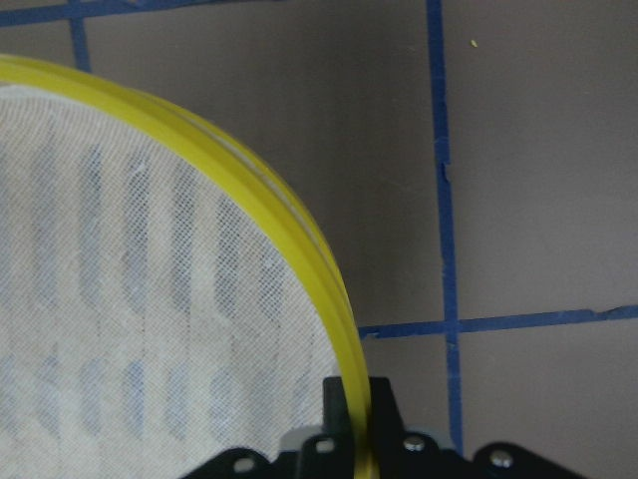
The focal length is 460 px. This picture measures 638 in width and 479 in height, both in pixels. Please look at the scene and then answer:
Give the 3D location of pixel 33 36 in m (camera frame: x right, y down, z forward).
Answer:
(-0.193, -0.136, 0.308)

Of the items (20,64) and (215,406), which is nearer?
(20,64)

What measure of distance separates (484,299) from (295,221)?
0.250m

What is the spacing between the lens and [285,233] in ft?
0.410

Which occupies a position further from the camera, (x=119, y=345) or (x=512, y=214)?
(x=512, y=214)

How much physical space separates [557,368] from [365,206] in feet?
0.627

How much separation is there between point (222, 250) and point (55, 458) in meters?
0.111

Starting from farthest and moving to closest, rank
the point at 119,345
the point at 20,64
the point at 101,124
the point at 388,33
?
the point at 388,33 → the point at 119,345 → the point at 101,124 → the point at 20,64

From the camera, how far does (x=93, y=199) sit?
0.162 meters

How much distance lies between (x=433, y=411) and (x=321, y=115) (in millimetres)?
234

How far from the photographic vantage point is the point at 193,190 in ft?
0.517

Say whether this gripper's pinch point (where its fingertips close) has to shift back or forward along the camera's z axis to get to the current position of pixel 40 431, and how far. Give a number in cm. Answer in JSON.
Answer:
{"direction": "forward", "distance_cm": 2.1}

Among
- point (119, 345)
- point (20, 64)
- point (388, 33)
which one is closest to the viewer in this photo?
point (20, 64)

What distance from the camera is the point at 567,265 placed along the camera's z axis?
335mm

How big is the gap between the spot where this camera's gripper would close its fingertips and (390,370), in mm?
194

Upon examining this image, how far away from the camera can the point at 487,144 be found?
1.053 ft

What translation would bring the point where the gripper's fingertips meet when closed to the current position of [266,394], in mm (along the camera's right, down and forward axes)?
(-32, 1, 16)

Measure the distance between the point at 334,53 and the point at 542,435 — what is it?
1.061ft

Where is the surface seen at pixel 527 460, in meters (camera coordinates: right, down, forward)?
(0.047, 0.050, 0.104)

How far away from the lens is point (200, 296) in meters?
0.169

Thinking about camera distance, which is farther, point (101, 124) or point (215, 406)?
point (215, 406)

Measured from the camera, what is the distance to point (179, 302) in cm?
17.1

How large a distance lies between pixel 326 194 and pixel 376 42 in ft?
0.348

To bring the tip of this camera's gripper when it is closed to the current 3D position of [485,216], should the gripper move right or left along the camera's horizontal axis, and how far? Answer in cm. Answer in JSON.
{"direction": "right", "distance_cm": 10.5}

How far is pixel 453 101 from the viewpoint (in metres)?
0.316

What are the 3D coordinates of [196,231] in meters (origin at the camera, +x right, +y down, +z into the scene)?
(-0.043, -0.003, 0.162)

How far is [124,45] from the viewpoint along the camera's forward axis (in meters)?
0.309
